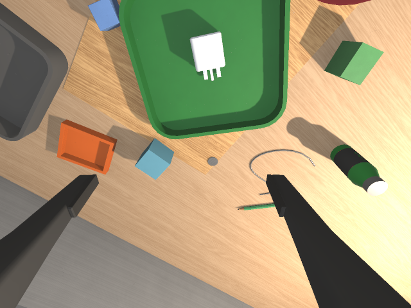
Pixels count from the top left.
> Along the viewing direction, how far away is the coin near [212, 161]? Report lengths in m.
0.451 m.
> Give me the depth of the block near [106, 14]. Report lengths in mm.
299 mm.
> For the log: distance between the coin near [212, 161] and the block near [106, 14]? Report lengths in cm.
30.3 cm.
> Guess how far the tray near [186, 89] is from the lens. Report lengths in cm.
37.6 cm.
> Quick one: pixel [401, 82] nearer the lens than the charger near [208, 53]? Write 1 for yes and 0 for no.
0
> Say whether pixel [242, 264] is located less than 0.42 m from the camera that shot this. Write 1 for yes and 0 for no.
0
